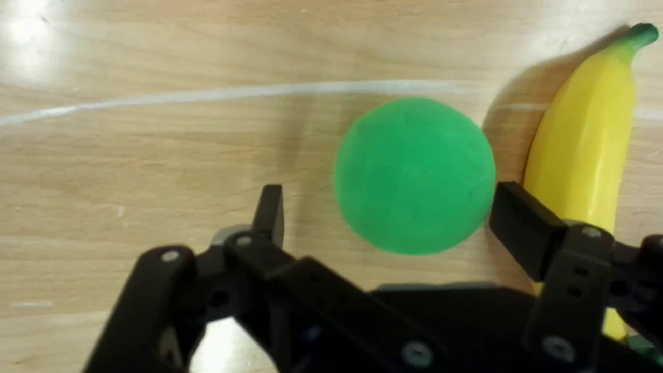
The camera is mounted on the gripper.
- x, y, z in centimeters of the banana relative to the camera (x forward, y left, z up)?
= (15.2, -9.7, 1.1)
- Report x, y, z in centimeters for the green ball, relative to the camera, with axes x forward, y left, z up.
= (12.4, -2.7, 0.8)
